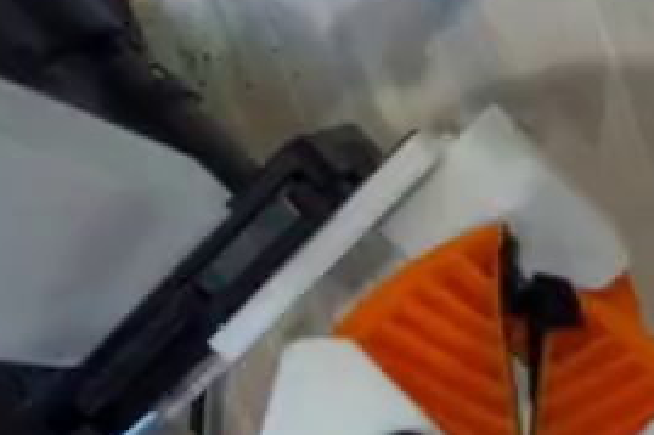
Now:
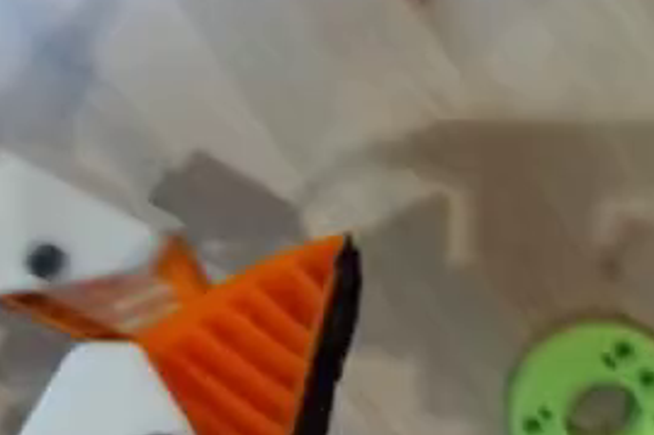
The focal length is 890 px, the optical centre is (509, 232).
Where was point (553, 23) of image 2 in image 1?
out of view
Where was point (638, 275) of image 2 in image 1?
out of view
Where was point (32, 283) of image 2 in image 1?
hidden
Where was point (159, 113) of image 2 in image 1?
[522, 55]
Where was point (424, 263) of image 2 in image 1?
out of view
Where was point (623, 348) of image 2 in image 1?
out of view
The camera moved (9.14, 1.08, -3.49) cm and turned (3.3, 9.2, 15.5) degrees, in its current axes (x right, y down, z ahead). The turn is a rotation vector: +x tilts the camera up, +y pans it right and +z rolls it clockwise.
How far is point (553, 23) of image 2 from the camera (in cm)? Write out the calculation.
Same point in image 1: out of view, so can't triangulate
Estimated depth ≈ 42.7 cm
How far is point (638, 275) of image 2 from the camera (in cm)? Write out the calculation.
Same point in image 1: out of view, so can't triangulate
Estimated depth ≈ 44.3 cm
